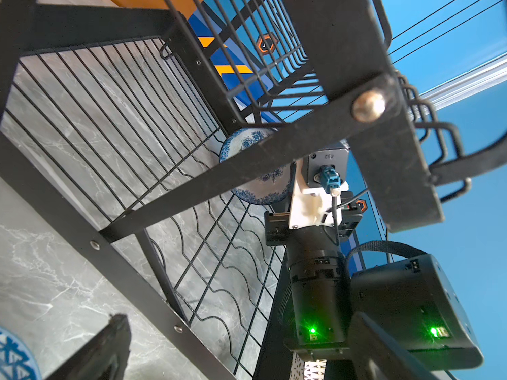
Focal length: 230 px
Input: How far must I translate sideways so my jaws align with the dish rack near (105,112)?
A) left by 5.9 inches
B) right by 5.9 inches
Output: A
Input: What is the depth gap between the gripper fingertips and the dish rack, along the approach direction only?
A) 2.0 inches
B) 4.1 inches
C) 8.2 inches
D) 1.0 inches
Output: C
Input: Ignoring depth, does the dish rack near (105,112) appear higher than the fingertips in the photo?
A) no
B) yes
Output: B
